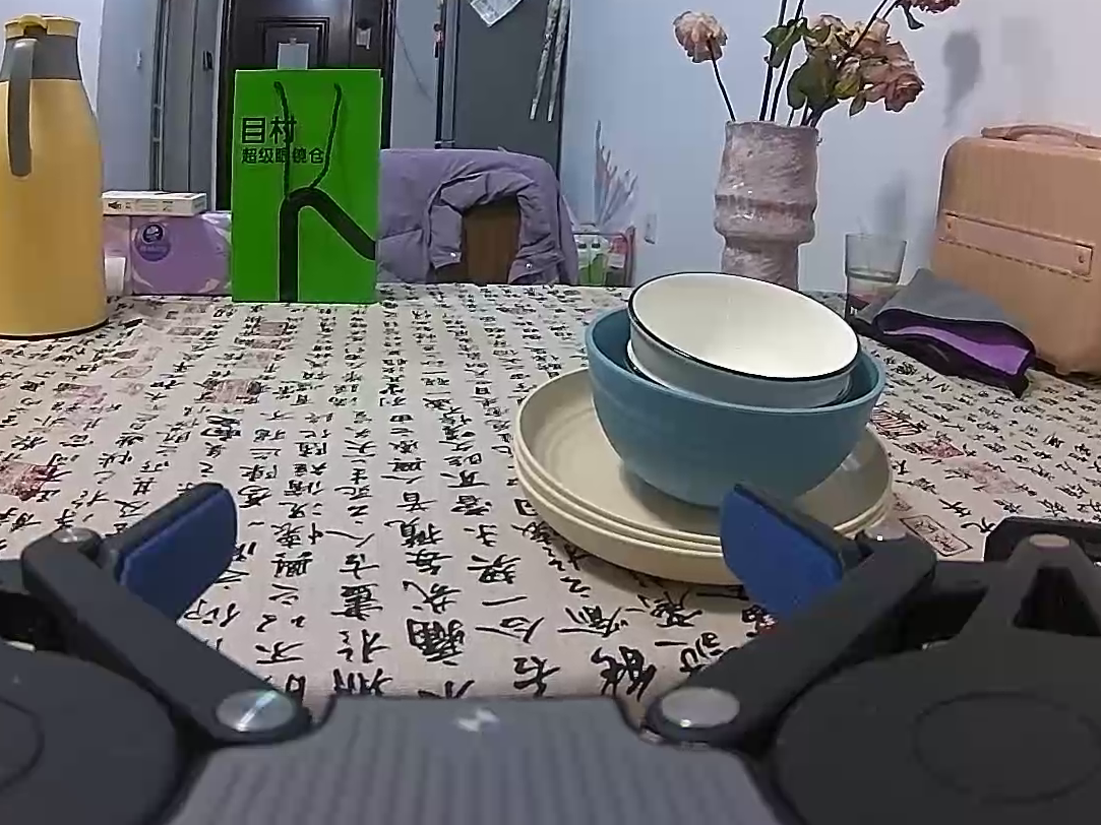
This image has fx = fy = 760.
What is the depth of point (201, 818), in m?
0.04
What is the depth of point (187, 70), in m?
4.30
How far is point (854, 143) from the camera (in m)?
1.26
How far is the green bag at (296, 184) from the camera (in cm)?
90.5
